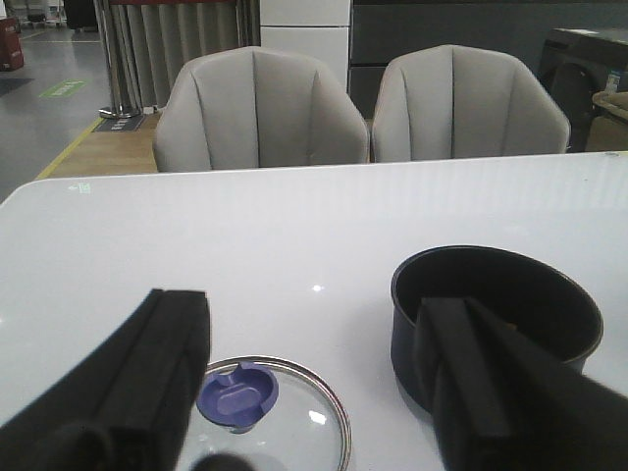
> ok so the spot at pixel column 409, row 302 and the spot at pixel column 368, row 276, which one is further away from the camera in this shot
The spot at pixel column 368, row 276.
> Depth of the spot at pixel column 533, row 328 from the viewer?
46.8 cm.
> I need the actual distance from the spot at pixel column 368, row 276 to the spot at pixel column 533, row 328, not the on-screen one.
19.7 cm.
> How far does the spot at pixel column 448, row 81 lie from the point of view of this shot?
122.6 cm.
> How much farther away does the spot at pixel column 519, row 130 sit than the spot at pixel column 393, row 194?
37.5 cm.
